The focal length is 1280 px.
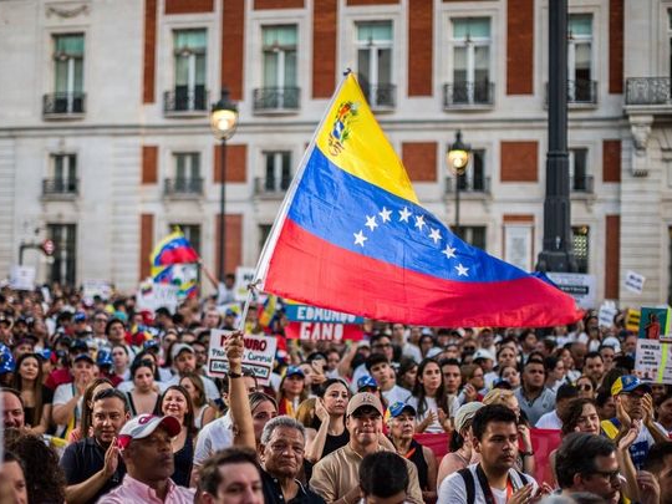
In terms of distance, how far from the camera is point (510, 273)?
10.5 metres

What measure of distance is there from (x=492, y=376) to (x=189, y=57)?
29.5 m

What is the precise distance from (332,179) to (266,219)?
3123cm

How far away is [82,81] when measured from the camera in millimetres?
42929

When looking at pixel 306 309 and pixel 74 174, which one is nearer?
pixel 306 309

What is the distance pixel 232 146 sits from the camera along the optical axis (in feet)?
137

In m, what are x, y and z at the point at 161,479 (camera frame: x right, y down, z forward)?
(-0.86, 1.12, 6.25)

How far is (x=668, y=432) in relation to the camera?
1132cm

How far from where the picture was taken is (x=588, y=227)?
39275mm

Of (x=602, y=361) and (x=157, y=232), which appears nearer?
(x=602, y=361)

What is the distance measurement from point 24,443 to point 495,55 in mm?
34852

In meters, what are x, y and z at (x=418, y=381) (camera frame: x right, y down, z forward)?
(0.81, 1.26, 12.54)

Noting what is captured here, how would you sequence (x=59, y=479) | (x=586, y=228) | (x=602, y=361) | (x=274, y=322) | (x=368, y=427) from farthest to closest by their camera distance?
(x=586, y=228) > (x=274, y=322) > (x=602, y=361) > (x=368, y=427) > (x=59, y=479)

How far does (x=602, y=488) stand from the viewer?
257 inches

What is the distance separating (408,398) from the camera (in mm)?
12468

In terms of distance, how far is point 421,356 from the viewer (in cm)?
2002

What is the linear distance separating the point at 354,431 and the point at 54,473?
2599 mm

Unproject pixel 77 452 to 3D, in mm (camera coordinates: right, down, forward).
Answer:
(-1614, 1253, 7959)

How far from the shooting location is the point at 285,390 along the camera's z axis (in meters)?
12.2

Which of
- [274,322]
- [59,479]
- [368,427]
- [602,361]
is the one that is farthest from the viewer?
[274,322]

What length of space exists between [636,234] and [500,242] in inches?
160

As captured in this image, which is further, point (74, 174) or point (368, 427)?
point (74, 174)

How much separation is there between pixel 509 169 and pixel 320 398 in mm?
30185
